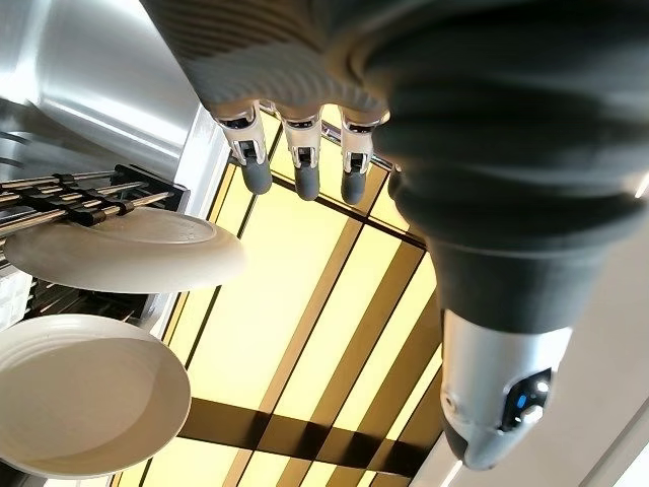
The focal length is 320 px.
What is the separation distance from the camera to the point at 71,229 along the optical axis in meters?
0.29

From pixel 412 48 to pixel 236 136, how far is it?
10.5cm

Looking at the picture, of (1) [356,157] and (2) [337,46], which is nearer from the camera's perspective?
(2) [337,46]

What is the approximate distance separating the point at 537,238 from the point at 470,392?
39mm

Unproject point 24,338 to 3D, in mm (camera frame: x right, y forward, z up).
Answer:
(-347, 370, -81)

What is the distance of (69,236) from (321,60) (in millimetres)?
308

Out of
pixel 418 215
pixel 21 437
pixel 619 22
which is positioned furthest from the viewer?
pixel 21 437

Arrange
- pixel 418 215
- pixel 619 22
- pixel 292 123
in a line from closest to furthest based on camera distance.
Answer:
pixel 619 22 < pixel 418 215 < pixel 292 123

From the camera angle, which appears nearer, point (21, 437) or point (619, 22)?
point (619, 22)

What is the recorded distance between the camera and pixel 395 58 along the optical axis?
0.168 ft

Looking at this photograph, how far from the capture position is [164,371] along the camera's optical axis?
428mm

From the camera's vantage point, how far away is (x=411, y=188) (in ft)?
0.21

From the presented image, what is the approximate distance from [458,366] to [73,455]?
0.41 m

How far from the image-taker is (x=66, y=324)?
0.41m

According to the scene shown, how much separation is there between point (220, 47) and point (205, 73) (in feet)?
0.04

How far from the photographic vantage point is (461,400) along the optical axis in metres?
0.08

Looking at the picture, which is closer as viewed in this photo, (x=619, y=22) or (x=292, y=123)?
(x=619, y=22)

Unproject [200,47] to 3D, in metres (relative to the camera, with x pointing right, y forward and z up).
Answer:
(-0.029, 0.073, 0.050)

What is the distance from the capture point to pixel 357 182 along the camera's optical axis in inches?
7.04

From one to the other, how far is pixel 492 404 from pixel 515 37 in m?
0.07

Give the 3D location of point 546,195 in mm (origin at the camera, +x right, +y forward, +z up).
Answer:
(35, 51, 11)

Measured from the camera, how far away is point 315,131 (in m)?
0.15

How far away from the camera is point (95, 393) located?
37.8 cm
